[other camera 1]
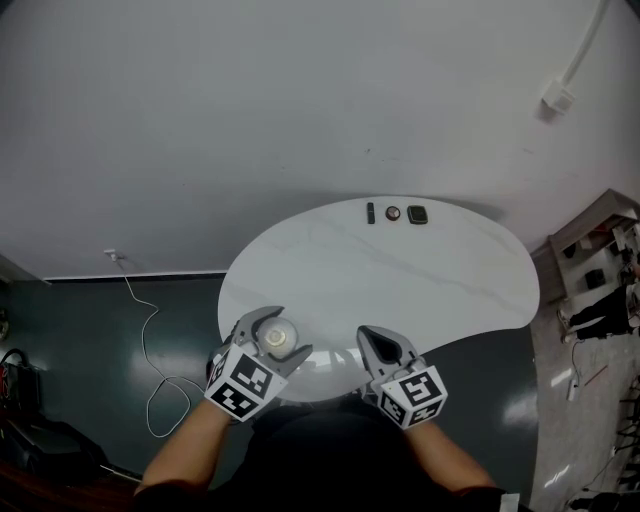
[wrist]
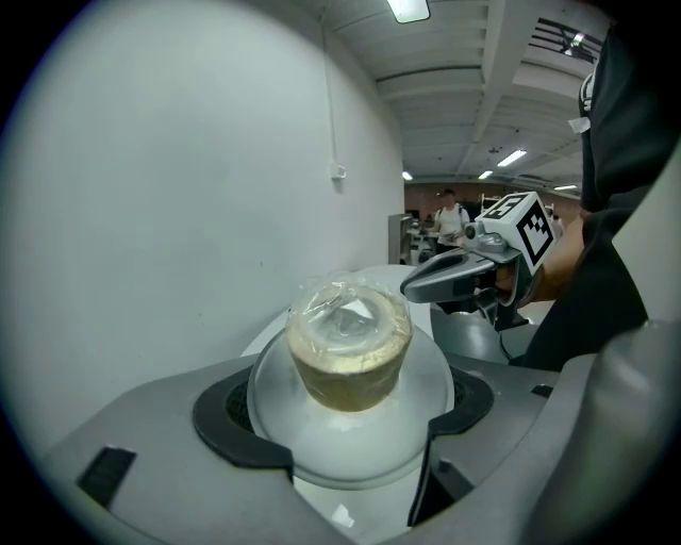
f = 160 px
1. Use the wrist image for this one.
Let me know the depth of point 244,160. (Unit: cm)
39.2 cm
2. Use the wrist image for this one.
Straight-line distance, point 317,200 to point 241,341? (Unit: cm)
65.7 cm
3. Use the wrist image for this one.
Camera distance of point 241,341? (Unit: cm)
46.1 cm
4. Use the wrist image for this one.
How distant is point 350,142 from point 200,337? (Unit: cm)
123.1 cm
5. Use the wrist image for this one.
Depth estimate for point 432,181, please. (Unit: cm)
458.1 cm
